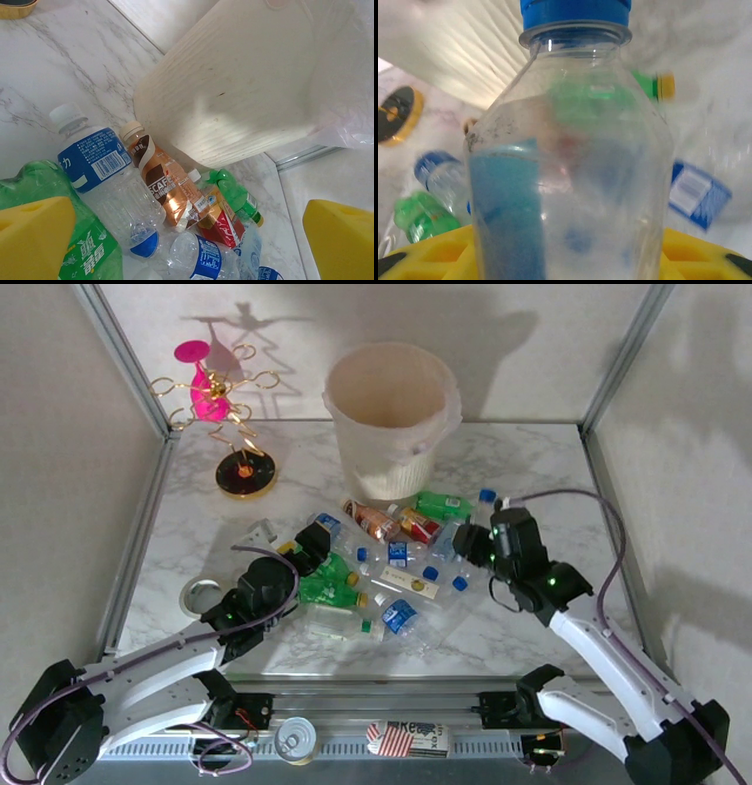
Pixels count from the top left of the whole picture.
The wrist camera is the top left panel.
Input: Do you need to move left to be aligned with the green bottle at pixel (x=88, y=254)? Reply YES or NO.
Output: YES.
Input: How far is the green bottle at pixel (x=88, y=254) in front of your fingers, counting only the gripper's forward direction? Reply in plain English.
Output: In the pointing direction, the distance still to close between the jaws and the green bottle at pixel (x=88, y=254) is 38 mm.
